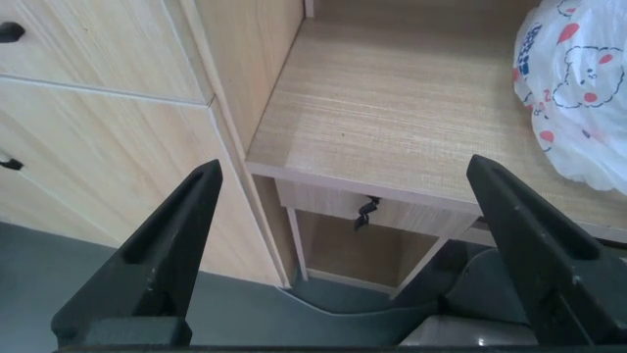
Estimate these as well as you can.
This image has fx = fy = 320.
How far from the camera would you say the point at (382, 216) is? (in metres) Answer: 0.487 metres
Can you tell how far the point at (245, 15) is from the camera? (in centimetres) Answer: 34.0 centimetres
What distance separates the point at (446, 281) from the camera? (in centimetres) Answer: 103.3 centimetres
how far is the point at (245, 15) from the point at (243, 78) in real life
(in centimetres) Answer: 6.6 centimetres
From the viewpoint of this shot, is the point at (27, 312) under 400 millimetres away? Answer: no
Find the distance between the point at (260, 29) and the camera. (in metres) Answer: 0.388 metres
